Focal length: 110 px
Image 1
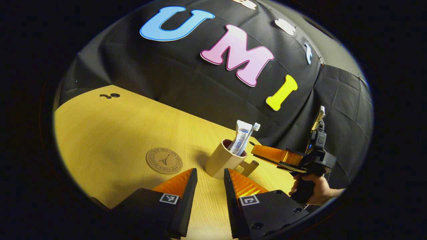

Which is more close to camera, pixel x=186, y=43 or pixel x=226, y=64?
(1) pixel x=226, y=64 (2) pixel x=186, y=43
2
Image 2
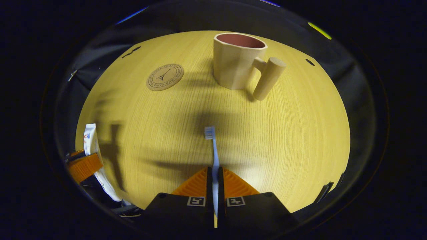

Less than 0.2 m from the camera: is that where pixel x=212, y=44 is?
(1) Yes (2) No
2
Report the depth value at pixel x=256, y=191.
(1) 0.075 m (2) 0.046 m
1
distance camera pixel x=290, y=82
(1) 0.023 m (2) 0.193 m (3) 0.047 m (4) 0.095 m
2
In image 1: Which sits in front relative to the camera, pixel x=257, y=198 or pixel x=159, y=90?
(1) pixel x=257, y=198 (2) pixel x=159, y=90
1
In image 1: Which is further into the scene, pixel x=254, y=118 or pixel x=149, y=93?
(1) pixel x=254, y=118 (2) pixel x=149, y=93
1
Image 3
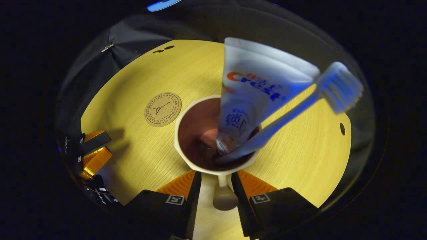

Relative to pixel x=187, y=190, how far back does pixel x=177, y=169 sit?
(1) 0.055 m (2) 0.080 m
2
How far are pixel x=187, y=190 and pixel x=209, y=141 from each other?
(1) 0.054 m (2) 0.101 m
2
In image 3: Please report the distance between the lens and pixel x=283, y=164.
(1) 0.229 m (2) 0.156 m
2
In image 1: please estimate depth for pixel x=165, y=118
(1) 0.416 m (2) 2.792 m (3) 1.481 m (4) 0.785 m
1
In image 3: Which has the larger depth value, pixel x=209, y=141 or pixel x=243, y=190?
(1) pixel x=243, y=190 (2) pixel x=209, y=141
2
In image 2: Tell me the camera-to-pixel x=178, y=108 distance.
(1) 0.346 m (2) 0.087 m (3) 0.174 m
3
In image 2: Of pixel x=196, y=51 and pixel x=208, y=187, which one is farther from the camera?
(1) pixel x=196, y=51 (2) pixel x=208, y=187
1
